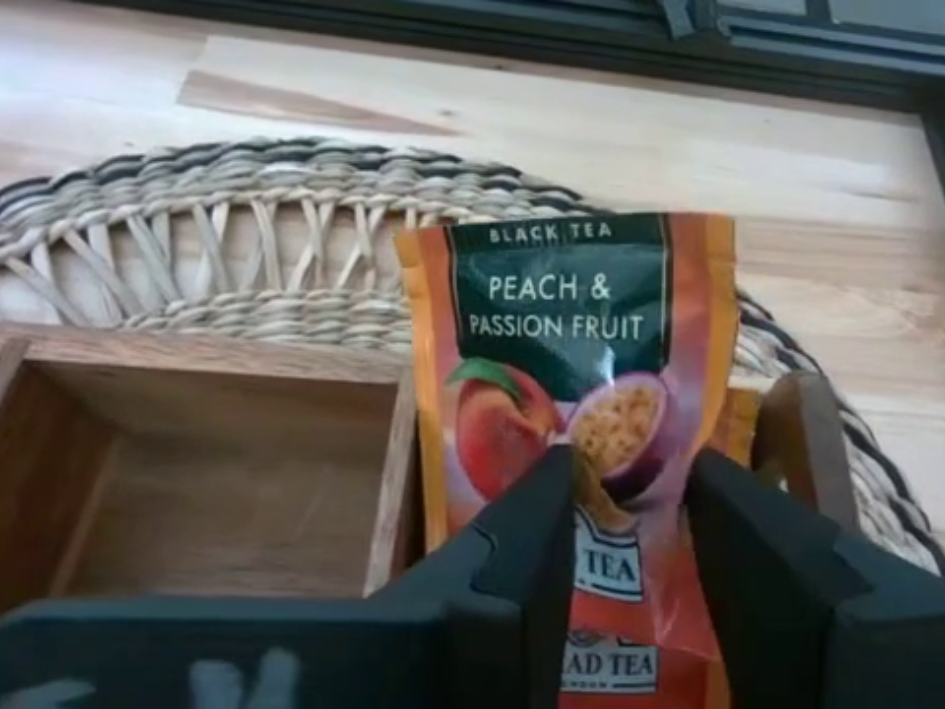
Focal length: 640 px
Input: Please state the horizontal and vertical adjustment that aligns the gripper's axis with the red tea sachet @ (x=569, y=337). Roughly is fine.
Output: Slide 1 centimeter to the left and 2 centimeters up.
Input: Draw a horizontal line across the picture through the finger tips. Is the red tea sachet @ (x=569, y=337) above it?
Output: Yes.
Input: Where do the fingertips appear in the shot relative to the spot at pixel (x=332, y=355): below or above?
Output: The fingertips appear below the spot at pixel (x=332, y=355) in the shot.
